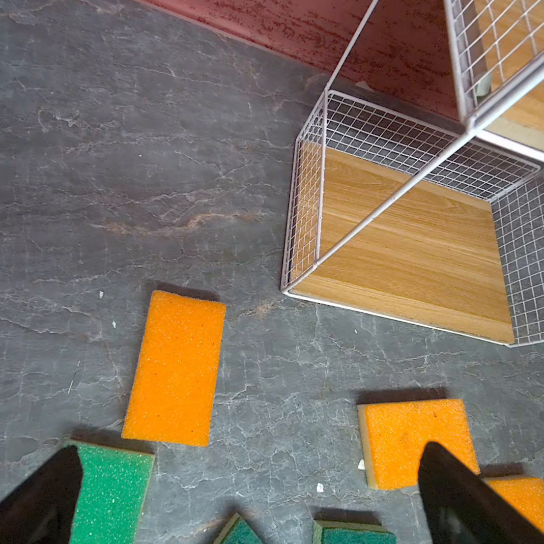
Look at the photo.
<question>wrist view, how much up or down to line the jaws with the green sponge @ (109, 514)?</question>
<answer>17.6 centimeters down</answer>
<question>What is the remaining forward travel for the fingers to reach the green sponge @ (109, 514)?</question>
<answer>8.9 centimeters</answer>
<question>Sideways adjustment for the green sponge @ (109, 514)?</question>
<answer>10.1 centimeters left</answer>
